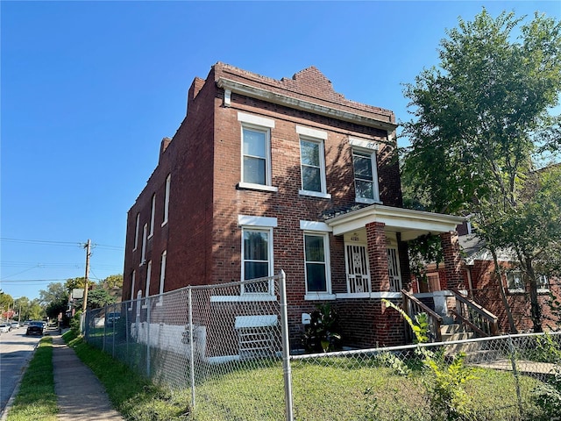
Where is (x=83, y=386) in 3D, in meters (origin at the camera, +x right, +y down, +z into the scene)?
(-4.99, 4.46, 9.53)

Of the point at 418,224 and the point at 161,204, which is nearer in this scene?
the point at 418,224

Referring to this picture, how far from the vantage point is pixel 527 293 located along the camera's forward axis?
1364 centimetres

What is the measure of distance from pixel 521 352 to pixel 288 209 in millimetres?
6990

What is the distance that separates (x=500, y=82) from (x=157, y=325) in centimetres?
1213

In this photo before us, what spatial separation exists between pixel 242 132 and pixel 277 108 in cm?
154

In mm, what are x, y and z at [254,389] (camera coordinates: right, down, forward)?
(-379, 2628, 5508)

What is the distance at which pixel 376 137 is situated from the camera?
14.3 meters

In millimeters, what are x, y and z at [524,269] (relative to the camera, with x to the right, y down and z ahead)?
(7519, 1822, 11570)

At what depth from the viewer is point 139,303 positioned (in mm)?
11055

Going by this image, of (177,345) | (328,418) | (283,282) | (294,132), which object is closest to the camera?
(283,282)

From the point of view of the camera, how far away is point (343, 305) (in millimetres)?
11133

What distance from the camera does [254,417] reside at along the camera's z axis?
4.61 m

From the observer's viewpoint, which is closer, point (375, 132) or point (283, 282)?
point (283, 282)

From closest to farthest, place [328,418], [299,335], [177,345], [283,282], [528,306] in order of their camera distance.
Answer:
1. [283,282]
2. [328,418]
3. [177,345]
4. [299,335]
5. [528,306]

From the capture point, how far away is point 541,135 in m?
11.9

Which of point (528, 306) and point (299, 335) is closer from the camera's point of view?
point (299, 335)

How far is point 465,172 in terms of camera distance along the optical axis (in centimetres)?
1270

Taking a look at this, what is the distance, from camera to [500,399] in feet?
17.1

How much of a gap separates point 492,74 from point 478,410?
10275mm

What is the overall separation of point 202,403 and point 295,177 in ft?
25.6

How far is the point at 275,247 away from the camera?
1105cm

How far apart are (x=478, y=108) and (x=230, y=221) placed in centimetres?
836
